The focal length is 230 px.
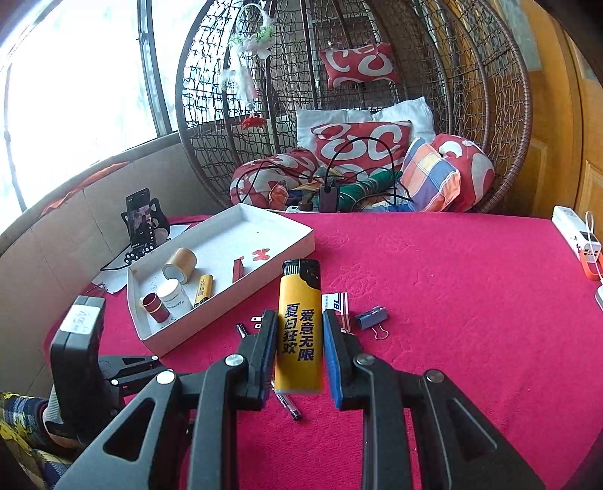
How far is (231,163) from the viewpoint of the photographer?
28.81 inches

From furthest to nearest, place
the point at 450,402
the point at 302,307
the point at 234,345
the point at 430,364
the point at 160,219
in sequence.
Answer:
the point at 160,219 > the point at 234,345 > the point at 430,364 > the point at 302,307 > the point at 450,402

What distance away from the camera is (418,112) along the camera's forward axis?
67.1 cm

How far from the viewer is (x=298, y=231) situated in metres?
0.394

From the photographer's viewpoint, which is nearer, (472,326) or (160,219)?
(472,326)

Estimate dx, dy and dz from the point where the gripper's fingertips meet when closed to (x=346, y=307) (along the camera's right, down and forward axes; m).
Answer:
(0.047, 0.017, 0.102)

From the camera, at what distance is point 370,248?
359 millimetres

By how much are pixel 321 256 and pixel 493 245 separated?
0.975 feet

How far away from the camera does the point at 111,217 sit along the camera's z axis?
0.517m

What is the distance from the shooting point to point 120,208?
542mm

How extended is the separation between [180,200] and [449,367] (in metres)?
0.882

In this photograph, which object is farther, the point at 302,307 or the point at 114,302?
the point at 114,302

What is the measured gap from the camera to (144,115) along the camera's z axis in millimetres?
694

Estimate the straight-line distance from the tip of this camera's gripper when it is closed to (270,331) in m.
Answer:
0.032

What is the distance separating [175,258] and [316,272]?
1.039ft

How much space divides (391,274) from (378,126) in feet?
2.240

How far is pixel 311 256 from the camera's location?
375 mm

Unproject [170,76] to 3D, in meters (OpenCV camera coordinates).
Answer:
(-0.560, -0.774, 0.663)

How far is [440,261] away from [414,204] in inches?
8.13

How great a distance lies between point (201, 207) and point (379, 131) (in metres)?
0.743

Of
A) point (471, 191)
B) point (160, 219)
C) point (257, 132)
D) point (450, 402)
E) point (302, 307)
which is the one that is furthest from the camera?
point (257, 132)

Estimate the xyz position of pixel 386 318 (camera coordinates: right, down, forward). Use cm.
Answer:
(9.8, 7.2, 24.4)

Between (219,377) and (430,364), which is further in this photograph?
(430,364)

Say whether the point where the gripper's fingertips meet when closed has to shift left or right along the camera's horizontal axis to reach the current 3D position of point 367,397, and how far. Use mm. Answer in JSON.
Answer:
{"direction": "right", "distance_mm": 21}

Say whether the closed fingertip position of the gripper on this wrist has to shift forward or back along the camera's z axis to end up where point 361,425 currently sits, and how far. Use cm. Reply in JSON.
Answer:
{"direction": "forward", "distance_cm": 2.6}

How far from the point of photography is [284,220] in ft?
1.378

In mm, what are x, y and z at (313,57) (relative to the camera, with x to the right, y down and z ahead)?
(61, -866, 742)
